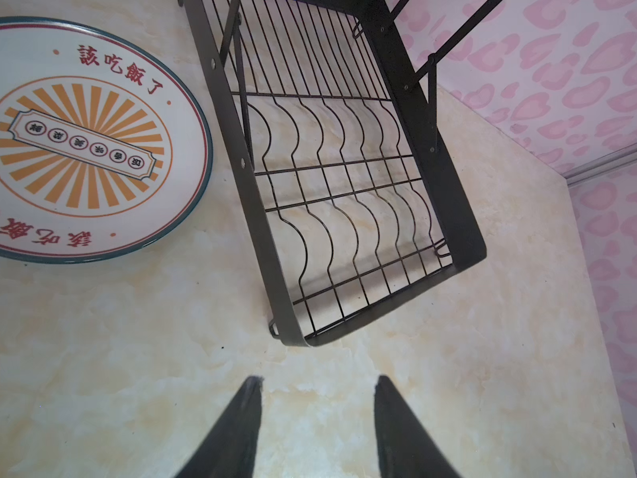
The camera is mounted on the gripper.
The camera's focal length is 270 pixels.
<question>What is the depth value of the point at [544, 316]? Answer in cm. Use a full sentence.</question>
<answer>The range from the camera to the point at [544, 316] is 49.9 centimetres.</answer>
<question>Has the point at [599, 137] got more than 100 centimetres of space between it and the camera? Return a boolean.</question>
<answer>False</answer>
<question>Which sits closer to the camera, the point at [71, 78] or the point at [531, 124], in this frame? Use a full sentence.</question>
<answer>Weighing the point at [71, 78] against the point at [531, 124] for camera distance, the nearer is the point at [71, 78].</answer>
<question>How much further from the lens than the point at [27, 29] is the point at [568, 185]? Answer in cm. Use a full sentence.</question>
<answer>The distance from the camera to the point at [568, 185] minus the distance to the point at [27, 29] comes out to 52.8 centimetres.</answer>
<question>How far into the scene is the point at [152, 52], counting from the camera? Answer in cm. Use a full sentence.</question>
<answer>The point at [152, 52] is at a depth of 28.2 centimetres.</answer>
